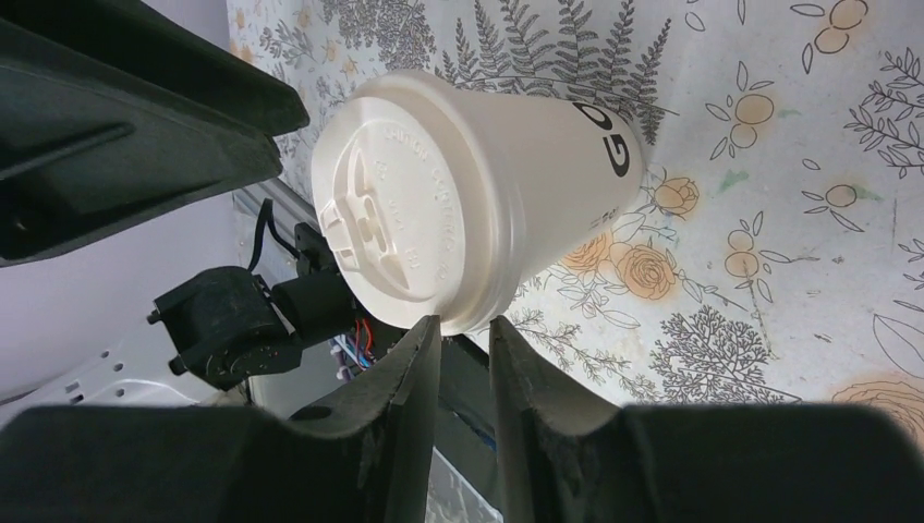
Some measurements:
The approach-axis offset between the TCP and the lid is 1.5 in.
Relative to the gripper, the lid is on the left.
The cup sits 1.8 in from the gripper's fingertips.
